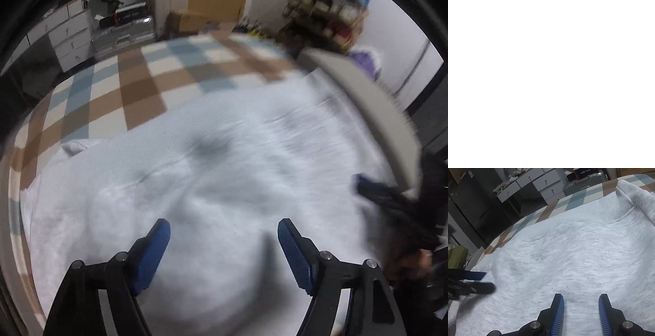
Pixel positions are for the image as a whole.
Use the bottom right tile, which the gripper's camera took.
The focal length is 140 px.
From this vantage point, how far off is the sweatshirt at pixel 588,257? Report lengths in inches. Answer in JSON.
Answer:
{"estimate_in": 5.8}
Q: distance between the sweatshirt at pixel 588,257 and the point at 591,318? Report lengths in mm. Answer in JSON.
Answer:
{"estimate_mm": 67}
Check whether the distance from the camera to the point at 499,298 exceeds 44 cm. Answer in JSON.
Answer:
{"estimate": false}
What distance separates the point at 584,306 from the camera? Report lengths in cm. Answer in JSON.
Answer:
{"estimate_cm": 11.7}
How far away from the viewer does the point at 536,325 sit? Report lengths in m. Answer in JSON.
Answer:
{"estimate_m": 0.079}
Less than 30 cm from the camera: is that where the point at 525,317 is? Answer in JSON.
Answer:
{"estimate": true}
